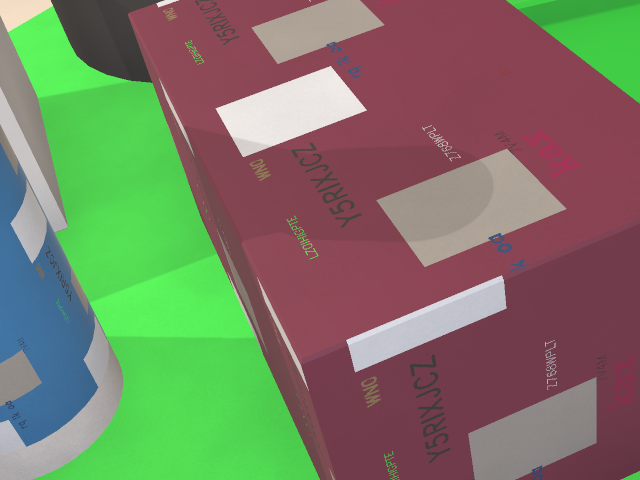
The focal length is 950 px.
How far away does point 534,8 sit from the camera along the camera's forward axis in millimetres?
433

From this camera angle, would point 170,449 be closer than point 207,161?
No

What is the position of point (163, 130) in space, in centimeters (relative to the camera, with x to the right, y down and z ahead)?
(-7.3, -5.1, 44.0)

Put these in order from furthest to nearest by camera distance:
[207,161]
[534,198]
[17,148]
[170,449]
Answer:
[17,148] > [170,449] > [207,161] > [534,198]

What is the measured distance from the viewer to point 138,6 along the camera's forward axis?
1.453ft

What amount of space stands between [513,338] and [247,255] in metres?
0.063

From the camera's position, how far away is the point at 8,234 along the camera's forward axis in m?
0.258

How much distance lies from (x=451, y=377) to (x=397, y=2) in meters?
0.132

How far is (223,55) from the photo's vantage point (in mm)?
288

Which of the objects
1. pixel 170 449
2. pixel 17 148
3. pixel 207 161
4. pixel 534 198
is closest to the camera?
pixel 534 198

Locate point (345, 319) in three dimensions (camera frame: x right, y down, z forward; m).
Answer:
(0.005, 0.016, 0.195)

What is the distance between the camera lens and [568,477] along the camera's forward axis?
250 mm

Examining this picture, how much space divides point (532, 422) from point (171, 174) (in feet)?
0.748

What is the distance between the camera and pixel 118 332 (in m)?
0.344

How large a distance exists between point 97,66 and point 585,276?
0.349m

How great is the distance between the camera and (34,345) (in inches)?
10.86

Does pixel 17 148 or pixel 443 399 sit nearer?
pixel 443 399

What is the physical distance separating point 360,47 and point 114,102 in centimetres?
22.3

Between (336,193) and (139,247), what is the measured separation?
6.70 inches

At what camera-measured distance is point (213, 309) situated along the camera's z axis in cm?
34.4

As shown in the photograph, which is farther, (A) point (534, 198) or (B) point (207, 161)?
(B) point (207, 161)

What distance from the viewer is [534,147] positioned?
0.226m

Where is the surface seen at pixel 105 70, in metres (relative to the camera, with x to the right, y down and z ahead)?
(-0.110, -0.087, 0.488)
